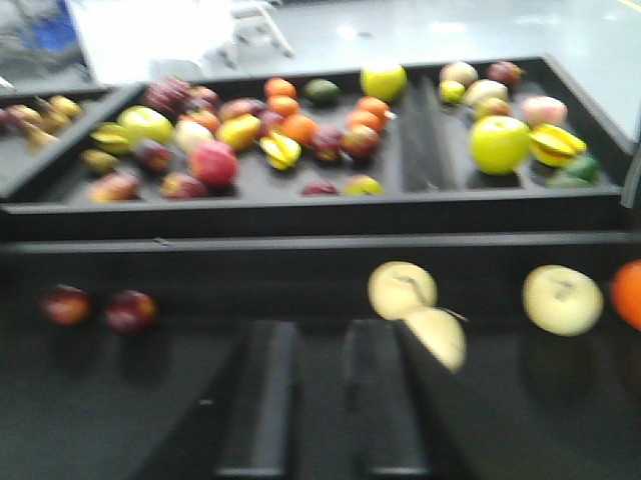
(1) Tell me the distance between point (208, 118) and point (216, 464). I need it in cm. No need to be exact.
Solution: roughly 118 centimeters
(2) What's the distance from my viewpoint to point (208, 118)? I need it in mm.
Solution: It's roughly 1185 millimeters from the lens.
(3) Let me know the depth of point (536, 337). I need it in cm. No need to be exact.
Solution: It's about 62 centimeters away.
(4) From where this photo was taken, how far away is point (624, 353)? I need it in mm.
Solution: Its depth is about 581 millimeters.
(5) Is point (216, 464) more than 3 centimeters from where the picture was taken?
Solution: yes
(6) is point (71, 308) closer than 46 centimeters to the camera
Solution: no
